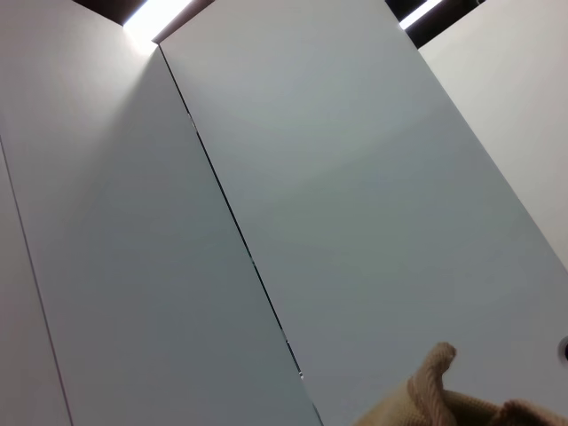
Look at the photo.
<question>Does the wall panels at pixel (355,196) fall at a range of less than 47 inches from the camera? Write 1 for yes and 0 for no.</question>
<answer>1</answer>
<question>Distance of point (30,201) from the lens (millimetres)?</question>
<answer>628</answer>
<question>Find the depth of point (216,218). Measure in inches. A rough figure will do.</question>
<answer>38</answer>
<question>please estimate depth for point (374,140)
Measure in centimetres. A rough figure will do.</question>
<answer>91</answer>
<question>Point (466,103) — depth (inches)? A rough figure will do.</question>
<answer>66</answer>
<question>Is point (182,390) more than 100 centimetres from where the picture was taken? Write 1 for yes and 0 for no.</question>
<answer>0</answer>
